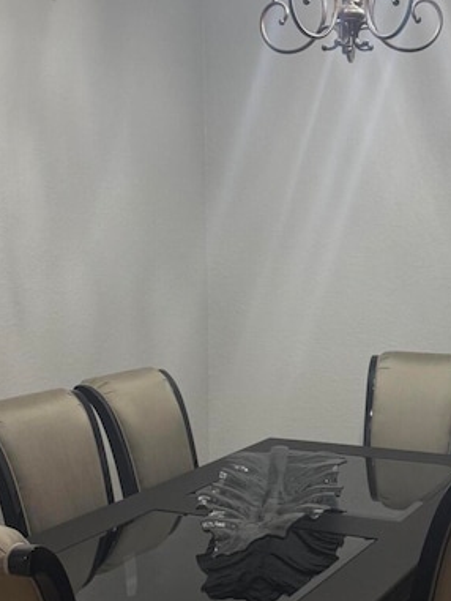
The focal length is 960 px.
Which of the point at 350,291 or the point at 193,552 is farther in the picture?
the point at 350,291

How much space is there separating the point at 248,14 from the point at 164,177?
32.3 inches

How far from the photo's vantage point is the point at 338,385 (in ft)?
13.2

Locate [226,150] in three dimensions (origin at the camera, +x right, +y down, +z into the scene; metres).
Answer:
(0.01, -0.66, 4.26)

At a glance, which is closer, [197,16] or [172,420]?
[172,420]

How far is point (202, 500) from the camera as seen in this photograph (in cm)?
256

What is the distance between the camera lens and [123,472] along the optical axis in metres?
2.89

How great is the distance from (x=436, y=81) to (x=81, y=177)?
143 centimetres

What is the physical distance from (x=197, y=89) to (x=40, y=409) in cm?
210

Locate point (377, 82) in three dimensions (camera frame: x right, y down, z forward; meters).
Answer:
(0.62, -0.88, 3.85)

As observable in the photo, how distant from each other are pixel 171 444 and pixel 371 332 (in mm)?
1200

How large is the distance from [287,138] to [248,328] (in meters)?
0.85

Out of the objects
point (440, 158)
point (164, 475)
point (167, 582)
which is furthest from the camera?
point (440, 158)

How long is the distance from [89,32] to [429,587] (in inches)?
101

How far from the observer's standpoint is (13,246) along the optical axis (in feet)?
10.8

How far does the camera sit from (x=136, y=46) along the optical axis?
3896 mm

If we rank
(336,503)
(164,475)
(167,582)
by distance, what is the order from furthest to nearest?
(164,475) > (336,503) > (167,582)

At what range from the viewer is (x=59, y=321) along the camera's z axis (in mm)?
3496

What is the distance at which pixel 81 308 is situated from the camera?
3.61m

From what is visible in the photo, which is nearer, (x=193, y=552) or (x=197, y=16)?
(x=193, y=552)

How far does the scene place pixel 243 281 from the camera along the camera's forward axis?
423 cm

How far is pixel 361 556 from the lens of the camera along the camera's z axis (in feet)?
6.84

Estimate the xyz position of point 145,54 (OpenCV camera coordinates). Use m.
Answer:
(-0.32, -1.01, 3.95)
